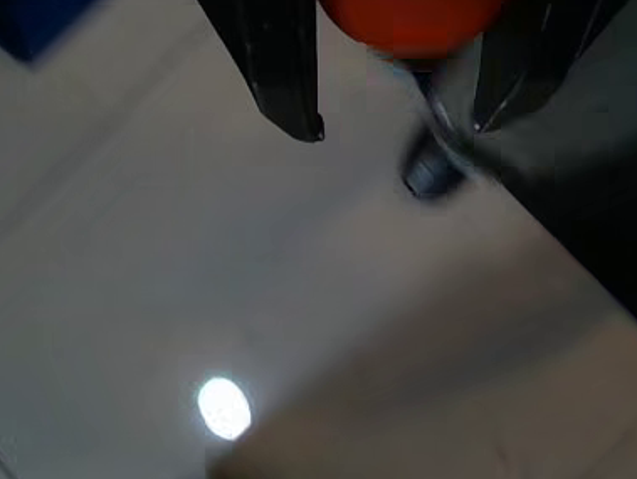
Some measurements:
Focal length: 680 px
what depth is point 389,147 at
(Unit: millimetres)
Roughly 658 mm.
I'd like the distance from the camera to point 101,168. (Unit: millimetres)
Roughly 692 mm.
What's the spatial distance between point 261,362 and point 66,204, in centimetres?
Roughly 25.4 cm.
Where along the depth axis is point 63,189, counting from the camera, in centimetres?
Roughly 69.7 cm.
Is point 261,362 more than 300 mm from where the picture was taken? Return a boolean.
True
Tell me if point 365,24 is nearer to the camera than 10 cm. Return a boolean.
True
